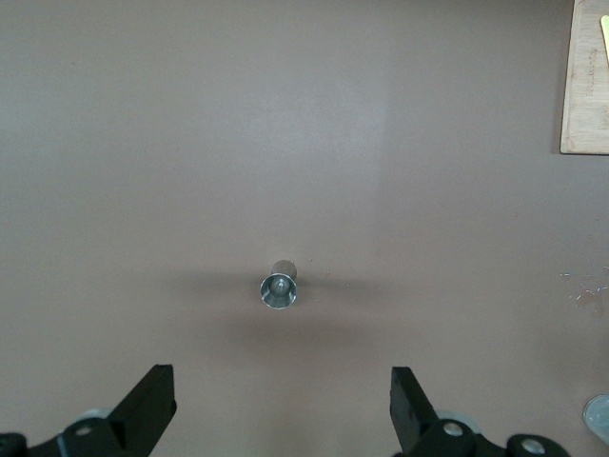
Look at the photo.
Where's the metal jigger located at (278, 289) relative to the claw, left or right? It's left for the metal jigger located at (278, 289).
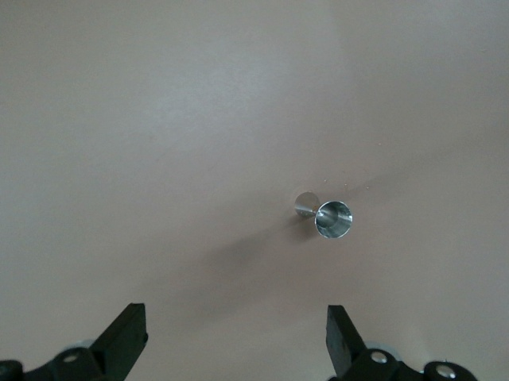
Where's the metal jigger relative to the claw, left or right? It's right for the metal jigger.
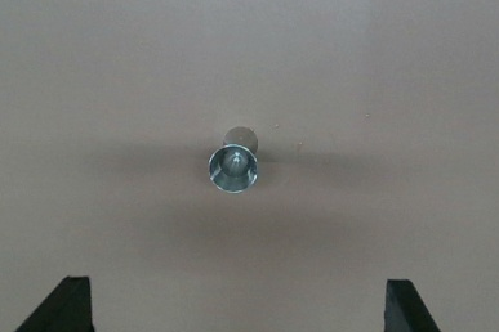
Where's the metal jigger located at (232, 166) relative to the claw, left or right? It's left for the metal jigger located at (232, 166).
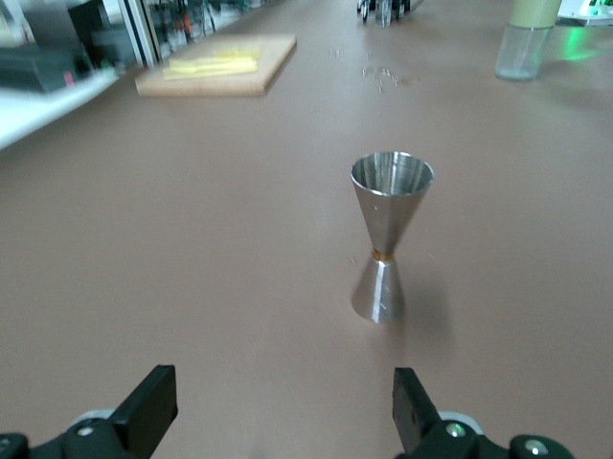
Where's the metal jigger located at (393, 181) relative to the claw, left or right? It's right for the metal jigger.
